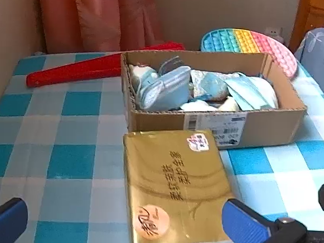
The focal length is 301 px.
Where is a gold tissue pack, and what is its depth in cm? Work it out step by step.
Pixel: (174, 194)
Opposite edges: (126, 204), (230, 198)
Apparent size = sqrt((230 - 126)^2 + (204 - 198)^2) = 104 px
Real size: about 9.1 cm
Distance = focal length * real size / apparent size = 301 * 9.1 / 104 = 26.3 cm
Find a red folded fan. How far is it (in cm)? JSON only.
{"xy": [87, 71], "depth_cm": 49.0}
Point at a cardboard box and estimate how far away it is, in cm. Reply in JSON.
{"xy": [213, 126], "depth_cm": 33.8}
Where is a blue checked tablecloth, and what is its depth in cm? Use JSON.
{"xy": [48, 149], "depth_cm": 38.1}
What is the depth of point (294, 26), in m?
1.088
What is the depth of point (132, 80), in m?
0.403
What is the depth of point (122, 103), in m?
0.447
